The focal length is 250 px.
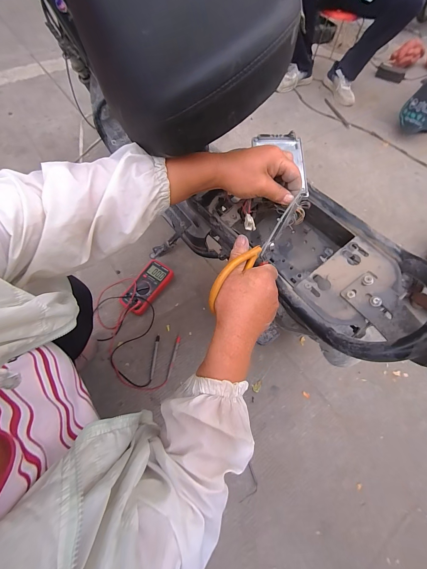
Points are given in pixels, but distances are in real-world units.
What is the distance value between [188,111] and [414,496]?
3.241ft

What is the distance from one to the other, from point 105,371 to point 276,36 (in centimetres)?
81.2

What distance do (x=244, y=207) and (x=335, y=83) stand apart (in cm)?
169.4

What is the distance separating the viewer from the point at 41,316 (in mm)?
261

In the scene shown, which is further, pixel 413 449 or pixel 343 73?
pixel 343 73

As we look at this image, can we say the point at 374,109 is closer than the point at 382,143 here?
No

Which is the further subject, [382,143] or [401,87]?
[401,87]

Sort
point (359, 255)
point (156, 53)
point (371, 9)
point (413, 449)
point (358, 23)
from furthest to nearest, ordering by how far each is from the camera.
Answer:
point (358, 23), point (371, 9), point (413, 449), point (359, 255), point (156, 53)

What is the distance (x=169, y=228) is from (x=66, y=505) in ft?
2.948

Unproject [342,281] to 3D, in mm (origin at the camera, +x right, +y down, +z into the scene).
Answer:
(186, -5, 362)

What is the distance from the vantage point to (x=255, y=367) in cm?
78.7

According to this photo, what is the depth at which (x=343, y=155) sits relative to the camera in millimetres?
1280

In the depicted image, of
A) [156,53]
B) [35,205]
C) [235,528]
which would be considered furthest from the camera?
[235,528]

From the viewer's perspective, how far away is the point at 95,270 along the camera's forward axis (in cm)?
91.2

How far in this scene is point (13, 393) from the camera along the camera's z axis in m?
0.235

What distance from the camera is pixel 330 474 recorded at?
0.667m

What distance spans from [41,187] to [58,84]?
5.979ft

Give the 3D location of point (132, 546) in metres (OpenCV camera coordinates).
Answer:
(-0.064, 0.207, 0.199)

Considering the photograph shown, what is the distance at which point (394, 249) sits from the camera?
1.163 feet

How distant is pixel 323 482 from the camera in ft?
2.159

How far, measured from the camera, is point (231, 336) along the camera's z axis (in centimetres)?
29.2

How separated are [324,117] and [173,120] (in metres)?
1.621

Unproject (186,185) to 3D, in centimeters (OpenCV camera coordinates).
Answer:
(-3.5, -13.0, 33.2)
